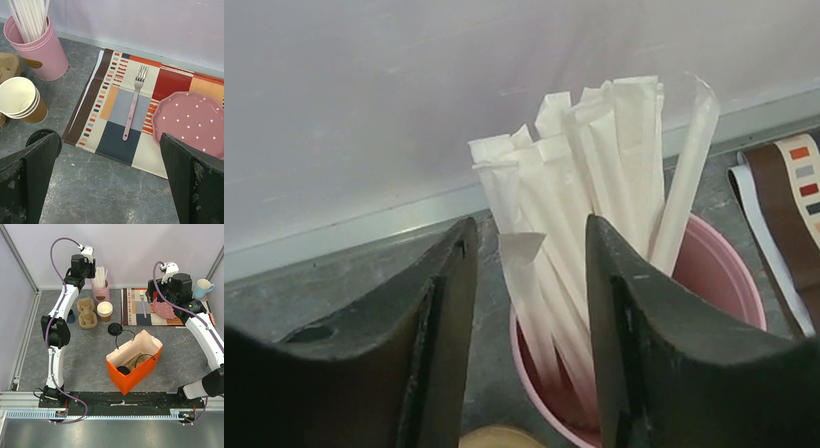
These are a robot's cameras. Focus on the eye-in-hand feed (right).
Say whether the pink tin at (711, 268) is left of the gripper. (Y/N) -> N.
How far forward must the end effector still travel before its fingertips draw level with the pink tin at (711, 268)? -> 3.6cm.
